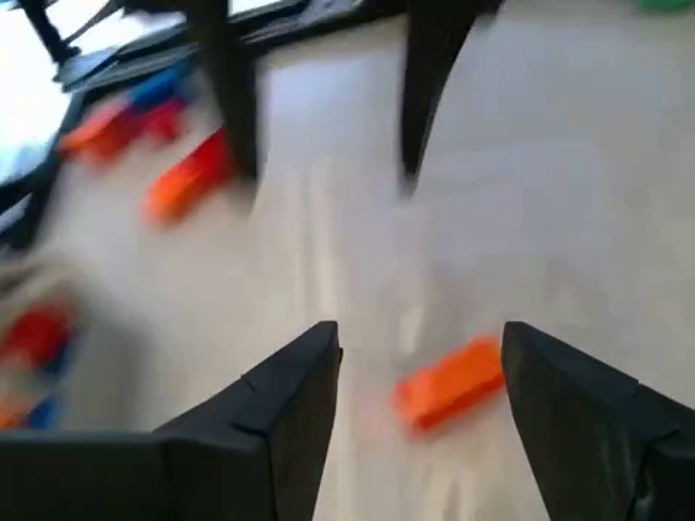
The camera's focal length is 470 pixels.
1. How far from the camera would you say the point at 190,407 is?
Its depth is about 30.9 cm.
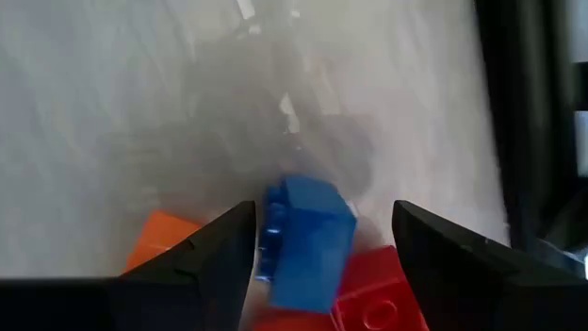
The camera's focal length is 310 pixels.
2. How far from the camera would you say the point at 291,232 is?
Its depth is about 9.0 cm.
